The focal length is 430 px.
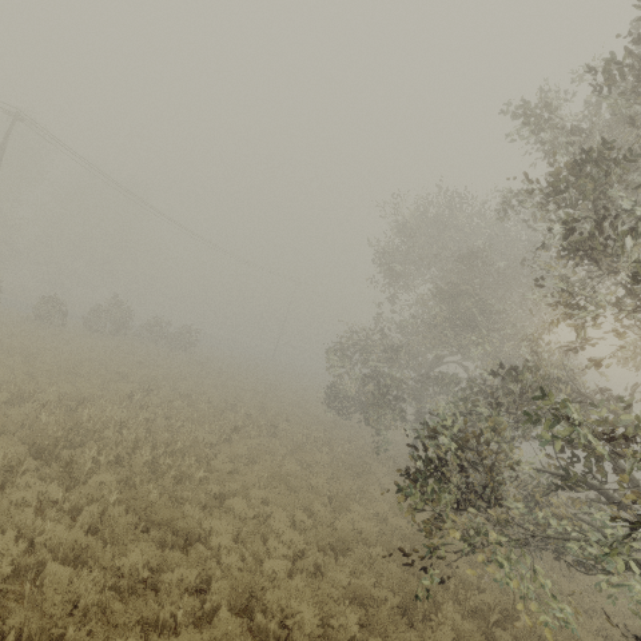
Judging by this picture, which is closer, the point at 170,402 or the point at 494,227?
the point at 170,402

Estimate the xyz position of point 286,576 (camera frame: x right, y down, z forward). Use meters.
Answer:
(-0.71, 5.08, 8.67)

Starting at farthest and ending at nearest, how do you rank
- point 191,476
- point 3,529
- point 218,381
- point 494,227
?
point 218,381 > point 494,227 > point 191,476 > point 3,529

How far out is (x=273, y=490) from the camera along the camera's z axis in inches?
495

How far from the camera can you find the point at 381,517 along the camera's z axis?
45.7 feet

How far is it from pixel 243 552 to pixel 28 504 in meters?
4.34

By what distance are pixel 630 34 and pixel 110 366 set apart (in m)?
23.8

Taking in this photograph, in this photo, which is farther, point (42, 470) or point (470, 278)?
point (470, 278)

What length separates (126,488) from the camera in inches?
391

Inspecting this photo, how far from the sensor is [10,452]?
893 cm

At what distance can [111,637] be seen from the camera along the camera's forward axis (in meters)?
5.78

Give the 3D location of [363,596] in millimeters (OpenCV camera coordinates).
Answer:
(821, 5423, 8708)

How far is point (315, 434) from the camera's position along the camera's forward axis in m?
21.3

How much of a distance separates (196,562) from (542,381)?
24.5ft

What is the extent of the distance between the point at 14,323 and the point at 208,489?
72.4ft

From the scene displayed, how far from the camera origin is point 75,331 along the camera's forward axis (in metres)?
30.8

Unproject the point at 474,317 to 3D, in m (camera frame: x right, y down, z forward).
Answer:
(6.16, -0.16, 17.70)

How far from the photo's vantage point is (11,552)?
6.33 metres

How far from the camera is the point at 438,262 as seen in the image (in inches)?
812

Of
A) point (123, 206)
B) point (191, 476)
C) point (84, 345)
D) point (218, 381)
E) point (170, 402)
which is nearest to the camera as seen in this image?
point (191, 476)

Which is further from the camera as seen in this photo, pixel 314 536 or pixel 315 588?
pixel 314 536

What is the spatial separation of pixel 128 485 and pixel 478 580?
9.21 meters
